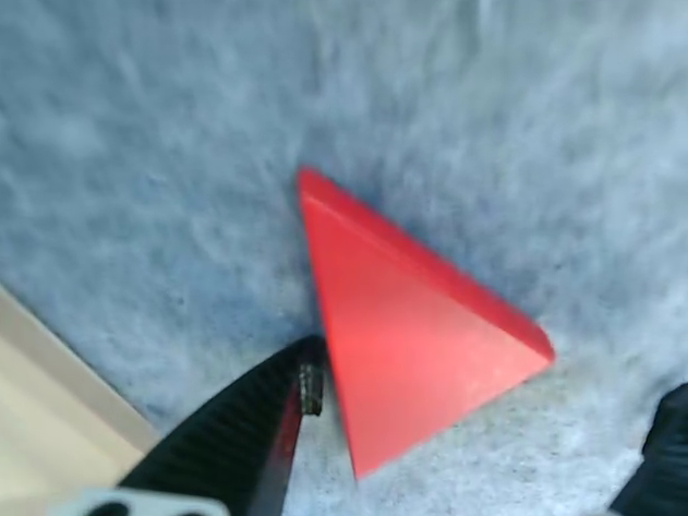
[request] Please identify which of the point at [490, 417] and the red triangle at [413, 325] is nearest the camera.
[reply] the red triangle at [413, 325]
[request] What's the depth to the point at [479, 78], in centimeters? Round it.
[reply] roughly 8 centimeters
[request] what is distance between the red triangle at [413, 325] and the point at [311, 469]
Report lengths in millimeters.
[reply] roughly 82 millimeters
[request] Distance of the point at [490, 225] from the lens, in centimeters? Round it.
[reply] roughly 9 centimeters
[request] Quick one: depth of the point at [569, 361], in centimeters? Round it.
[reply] roughly 12 centimeters
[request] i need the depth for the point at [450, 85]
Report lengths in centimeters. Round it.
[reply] roughly 8 centimeters
